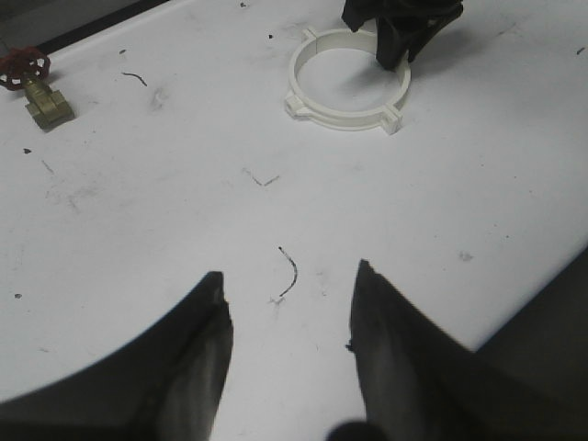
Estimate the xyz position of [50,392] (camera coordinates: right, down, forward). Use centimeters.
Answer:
(-3.5, 2.8, 6.5)

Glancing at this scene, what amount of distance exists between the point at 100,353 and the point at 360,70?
350mm

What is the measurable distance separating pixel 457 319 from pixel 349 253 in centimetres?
9.2

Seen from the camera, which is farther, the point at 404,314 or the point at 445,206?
the point at 445,206

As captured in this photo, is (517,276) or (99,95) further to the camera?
(99,95)

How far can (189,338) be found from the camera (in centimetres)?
8.4

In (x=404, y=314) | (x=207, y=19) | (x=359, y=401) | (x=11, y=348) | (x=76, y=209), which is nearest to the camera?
(x=404, y=314)

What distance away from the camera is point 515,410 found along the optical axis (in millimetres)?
64

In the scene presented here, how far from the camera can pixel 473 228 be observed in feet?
1.21

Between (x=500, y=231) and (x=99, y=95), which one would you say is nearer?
(x=500, y=231)

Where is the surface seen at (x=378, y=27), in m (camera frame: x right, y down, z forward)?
(0.078, -0.163, 0.426)

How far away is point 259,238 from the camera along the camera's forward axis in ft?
1.21

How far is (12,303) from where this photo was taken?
1.135 ft

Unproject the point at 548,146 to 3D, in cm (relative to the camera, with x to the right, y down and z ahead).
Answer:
(22.8, -4.8, 40.8)

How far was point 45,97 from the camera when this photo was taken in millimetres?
424

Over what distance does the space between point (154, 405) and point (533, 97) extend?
46.9 cm

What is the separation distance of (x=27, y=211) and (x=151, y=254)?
0.394 feet

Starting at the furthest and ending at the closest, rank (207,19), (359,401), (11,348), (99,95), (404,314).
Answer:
(207,19), (99,95), (11,348), (359,401), (404,314)

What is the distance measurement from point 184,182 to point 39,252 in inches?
5.00

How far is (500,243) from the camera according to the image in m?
0.36

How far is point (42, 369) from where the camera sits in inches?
12.61

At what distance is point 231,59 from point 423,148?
222 mm

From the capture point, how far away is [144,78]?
0.47m
